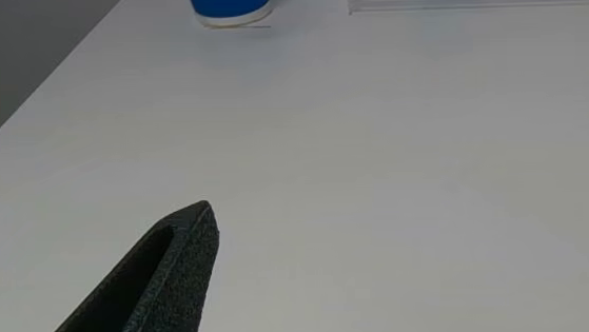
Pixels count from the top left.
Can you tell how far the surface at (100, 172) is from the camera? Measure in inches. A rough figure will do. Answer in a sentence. The surface at (100, 172) appears at a camera distance of 16 in.
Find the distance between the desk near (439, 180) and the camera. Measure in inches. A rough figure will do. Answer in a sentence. The distance between the lens and the desk near (439, 180) is 14 in.
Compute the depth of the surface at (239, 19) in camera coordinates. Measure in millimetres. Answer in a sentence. The estimated depth of the surface at (239, 19) from the camera is 548 mm.
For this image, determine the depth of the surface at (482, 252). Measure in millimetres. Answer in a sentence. In camera coordinates, the surface at (482, 252) has a depth of 296 mm.
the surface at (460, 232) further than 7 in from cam yes
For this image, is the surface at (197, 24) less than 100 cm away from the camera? yes
